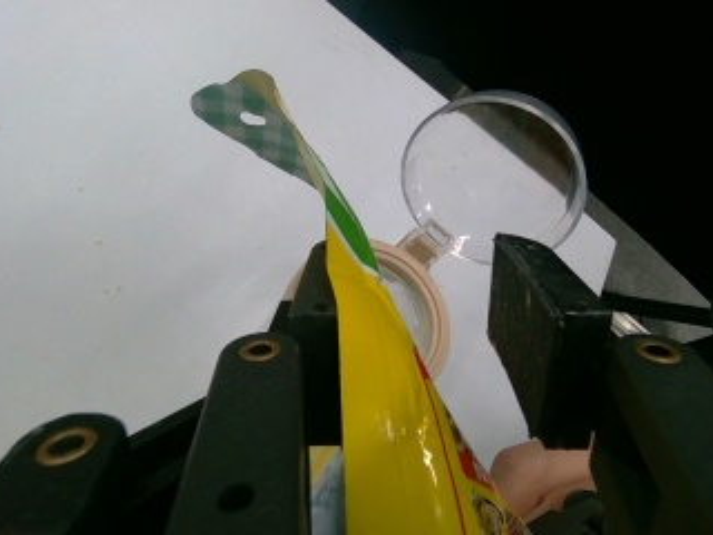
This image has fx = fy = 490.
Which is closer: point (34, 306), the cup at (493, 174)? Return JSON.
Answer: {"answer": "cup at (493, 174)"}
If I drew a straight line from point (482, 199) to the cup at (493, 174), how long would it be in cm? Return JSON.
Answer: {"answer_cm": 1.3}
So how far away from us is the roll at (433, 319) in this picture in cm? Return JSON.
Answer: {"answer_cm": 23.5}
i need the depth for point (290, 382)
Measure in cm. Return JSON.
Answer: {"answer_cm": 6.7}
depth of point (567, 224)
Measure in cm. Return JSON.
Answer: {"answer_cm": 20.3}
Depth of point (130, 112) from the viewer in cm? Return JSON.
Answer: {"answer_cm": 32.3}
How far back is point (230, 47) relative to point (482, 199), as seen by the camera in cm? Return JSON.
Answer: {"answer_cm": 16.2}
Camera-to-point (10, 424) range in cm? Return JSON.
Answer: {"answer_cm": 23.0}
